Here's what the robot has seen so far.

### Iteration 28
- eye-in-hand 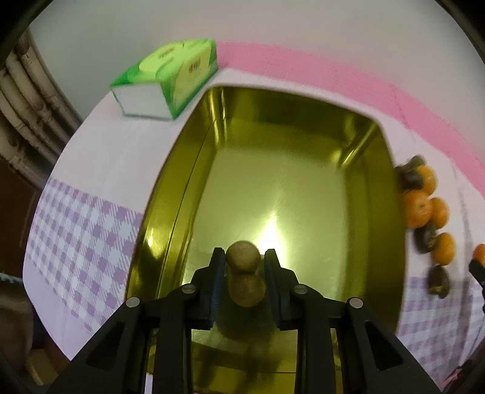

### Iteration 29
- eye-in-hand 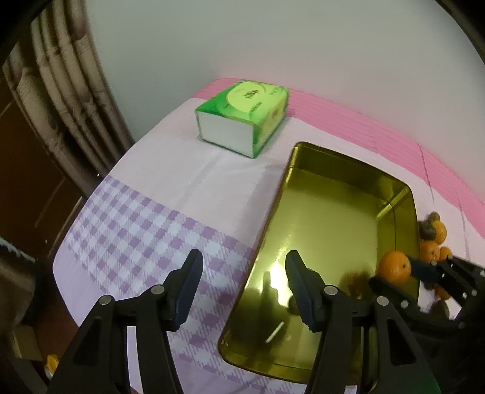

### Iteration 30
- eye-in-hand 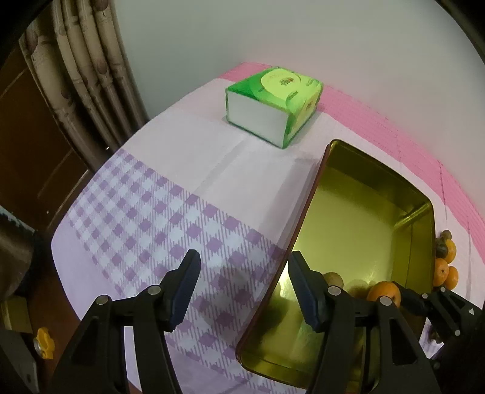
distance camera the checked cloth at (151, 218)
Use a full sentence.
In camera coordinates, the checked cloth at (151, 218) has a depth of 19 cm.

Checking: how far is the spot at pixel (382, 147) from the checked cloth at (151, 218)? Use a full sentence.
The spot at pixel (382, 147) and the checked cloth at (151, 218) are 38 cm apart.

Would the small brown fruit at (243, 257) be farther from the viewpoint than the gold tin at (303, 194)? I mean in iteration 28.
No.

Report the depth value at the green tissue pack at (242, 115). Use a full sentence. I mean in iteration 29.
Along the camera's viewing axis, the green tissue pack at (242, 115) is 22 cm out.

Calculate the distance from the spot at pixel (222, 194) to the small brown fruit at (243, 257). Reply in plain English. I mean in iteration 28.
Straight-line distance, the spot at pixel (222, 194) to the small brown fruit at (243, 257): 6 cm.

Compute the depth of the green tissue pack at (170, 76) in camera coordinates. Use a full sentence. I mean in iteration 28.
The green tissue pack at (170, 76) lies at roughly 15 cm from the camera.

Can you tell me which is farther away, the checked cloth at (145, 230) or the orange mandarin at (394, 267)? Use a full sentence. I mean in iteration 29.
Checking the checked cloth at (145, 230) against the orange mandarin at (394, 267), the farther from the camera turns out to be the checked cloth.

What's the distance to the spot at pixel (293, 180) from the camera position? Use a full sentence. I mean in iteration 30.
The spot at pixel (293, 180) appears at a camera distance of 21 cm.

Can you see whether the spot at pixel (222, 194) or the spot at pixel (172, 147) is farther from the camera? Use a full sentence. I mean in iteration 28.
Of the two, the spot at pixel (222, 194) and the spot at pixel (172, 147), the farther is the spot at pixel (222, 194).

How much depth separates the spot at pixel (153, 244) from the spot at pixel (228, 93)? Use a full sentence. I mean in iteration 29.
The distance from the camera to the spot at pixel (228, 93) exceeds that to the spot at pixel (153, 244) by 5 cm.

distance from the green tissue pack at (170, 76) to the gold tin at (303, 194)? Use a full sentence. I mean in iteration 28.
The actual distance between the green tissue pack at (170, 76) and the gold tin at (303, 194) is close to 19 cm.

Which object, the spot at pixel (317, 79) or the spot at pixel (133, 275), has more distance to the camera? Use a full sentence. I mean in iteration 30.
Depth comparison of the spot at pixel (317, 79) and the spot at pixel (133, 275): the farther is the spot at pixel (317, 79).

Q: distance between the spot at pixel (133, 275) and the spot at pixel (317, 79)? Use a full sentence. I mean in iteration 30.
The distance from the spot at pixel (133, 275) to the spot at pixel (317, 79) is 51 cm.

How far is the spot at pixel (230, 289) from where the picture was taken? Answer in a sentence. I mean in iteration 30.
The distance between the camera and the spot at pixel (230, 289) comes out to 16 cm.

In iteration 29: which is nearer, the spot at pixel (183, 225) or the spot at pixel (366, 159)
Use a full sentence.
The spot at pixel (183, 225) and the spot at pixel (366, 159) differ in depth, and the closer of them is the spot at pixel (183, 225).

